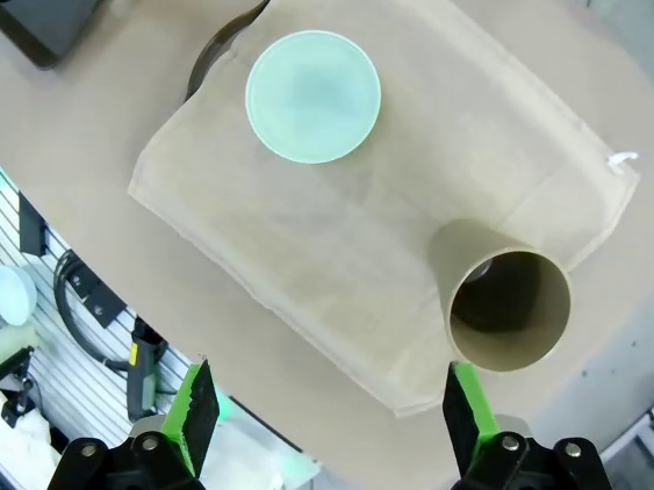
Operator: How far away from the viewer does the spot at (x=136, y=382) sit? Report lengths in meters.
Robot: 0.614 m
Operator: does the spot at (x=541, y=424) sit further than 0.6 m away from the lens
Robot: Yes
Operator: camera to the spot at (x=374, y=436) distance pls
Report lengths in meters.
Robot: 0.464 m
Operator: Along the viewing direction, how far away is the spot at (x=254, y=56)? Report lengths in meters.
Robot: 0.374 m
Operator: Work out how far the spot at (x=515, y=223) is from the camera's viewpoint. Report lengths in meters.
Robot: 0.380 m
Operator: More than 0.2 m between the camera and the spot at (x=570, y=352)?
Robot: Yes
Operator: please estimate depth for the spot at (x=307, y=315)
Report lengths in meters.
Robot: 0.427 m
Operator: If you measured straight from the spot at (x=570, y=352) to the spot at (x=254, y=56) with a ruler, what would you get? Report lengths in meters.
Robot: 0.457 m
